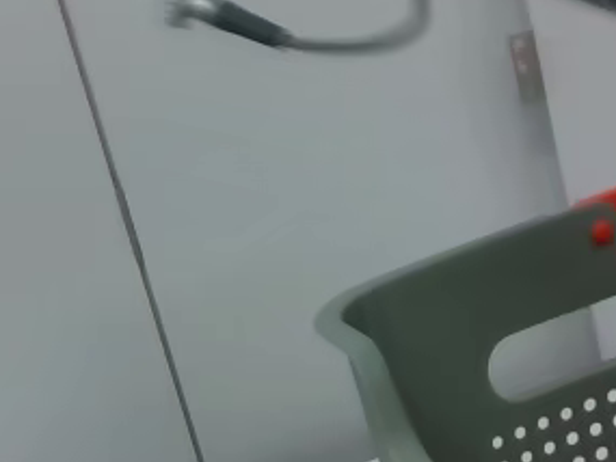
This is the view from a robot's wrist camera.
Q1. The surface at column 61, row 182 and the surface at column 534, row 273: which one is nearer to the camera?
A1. the surface at column 534, row 273

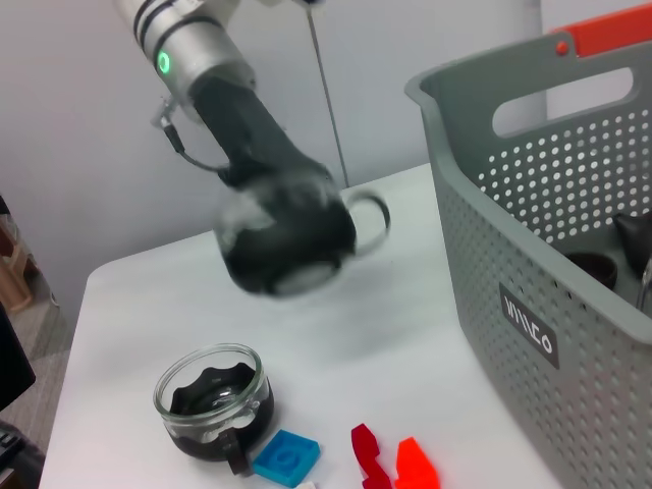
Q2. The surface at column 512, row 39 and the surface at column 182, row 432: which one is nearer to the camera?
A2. the surface at column 182, row 432

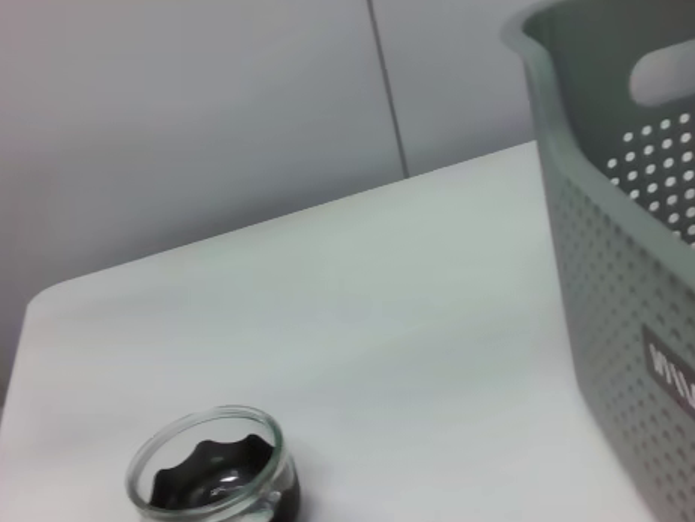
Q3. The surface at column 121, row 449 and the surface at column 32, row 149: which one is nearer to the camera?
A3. the surface at column 121, row 449

